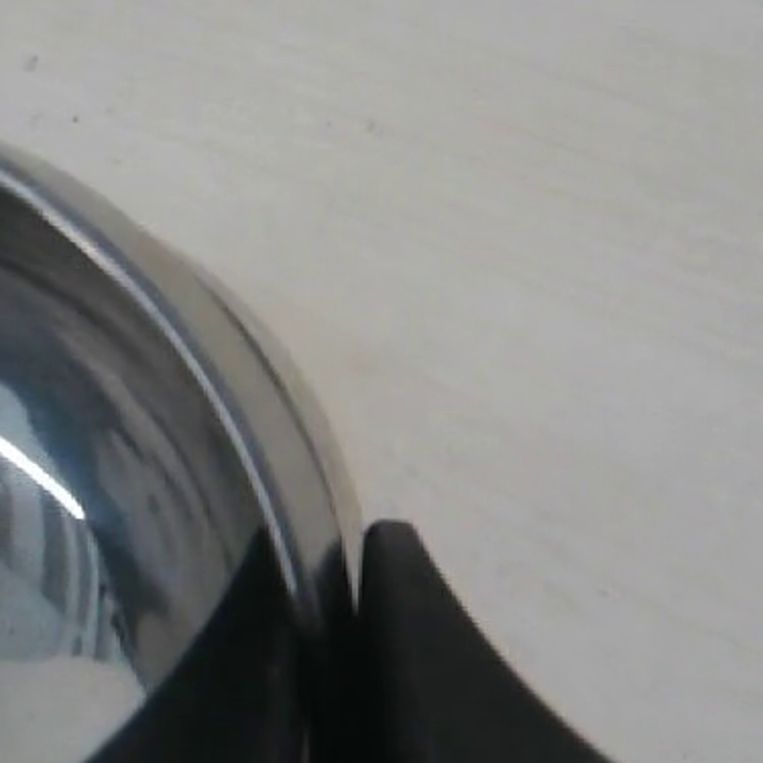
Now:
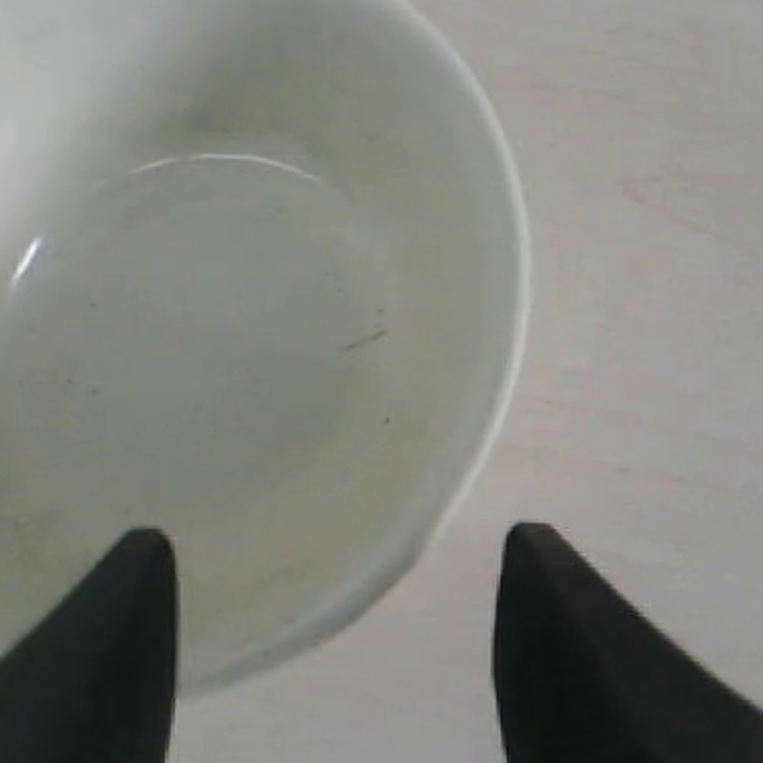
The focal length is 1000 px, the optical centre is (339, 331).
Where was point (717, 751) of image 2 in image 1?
on the gripper
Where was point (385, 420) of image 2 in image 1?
out of view
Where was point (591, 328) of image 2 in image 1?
out of view
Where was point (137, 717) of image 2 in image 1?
on the gripper
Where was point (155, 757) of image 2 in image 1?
on the gripper
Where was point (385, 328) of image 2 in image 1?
out of view
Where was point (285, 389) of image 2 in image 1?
out of view
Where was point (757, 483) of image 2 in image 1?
out of view
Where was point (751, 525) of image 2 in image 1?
out of view
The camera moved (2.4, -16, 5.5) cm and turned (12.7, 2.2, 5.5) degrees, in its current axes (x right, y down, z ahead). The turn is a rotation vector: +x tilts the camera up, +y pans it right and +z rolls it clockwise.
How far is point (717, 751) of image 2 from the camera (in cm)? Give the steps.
Match in image 1: it moves with the camera, so can't triangulate
Depth by eye ≈ 7.3 cm
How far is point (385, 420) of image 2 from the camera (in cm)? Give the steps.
Match in image 1: out of view, so can't triangulate
Depth by eye ≈ 19.3 cm
